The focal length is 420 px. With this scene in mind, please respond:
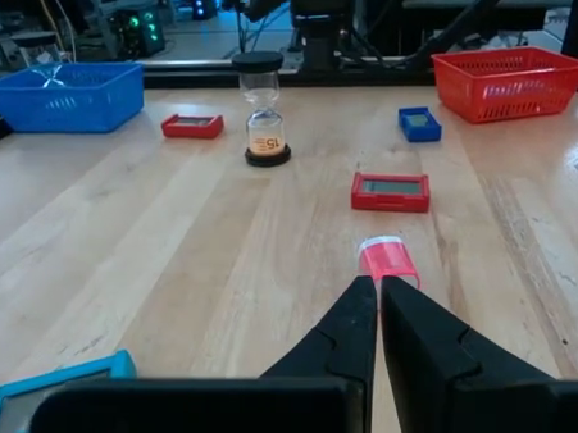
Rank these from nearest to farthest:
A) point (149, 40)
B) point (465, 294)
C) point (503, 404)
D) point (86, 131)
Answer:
point (503, 404) < point (465, 294) < point (86, 131) < point (149, 40)

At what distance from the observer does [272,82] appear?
0.386 meters

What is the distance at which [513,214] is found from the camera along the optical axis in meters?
0.304

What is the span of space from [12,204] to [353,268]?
311 millimetres

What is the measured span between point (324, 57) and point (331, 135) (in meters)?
0.212

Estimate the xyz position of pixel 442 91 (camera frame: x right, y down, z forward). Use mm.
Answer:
(192, -156, 499)

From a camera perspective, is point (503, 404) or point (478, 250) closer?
point (503, 404)

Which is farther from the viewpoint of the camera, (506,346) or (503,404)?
(506,346)

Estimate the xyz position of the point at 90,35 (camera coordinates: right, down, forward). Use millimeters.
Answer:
(-1768, -1629, 3921)

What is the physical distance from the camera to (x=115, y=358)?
213 millimetres

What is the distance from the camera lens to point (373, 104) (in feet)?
1.750

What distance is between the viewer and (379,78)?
1.950 ft

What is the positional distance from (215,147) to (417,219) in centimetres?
24.1

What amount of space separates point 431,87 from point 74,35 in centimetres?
408.2

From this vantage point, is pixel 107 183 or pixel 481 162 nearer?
pixel 481 162

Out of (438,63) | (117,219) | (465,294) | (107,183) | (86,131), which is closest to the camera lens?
(465,294)

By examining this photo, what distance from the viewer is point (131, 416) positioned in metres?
0.037

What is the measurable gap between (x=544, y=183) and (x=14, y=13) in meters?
4.635

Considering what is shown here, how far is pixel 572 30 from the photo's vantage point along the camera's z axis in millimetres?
512

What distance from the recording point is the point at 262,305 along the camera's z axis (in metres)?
0.254

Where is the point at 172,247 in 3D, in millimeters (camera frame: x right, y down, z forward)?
(-84, 23, 313)

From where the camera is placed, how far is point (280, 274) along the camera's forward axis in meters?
0.276

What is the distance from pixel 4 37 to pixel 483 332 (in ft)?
15.633
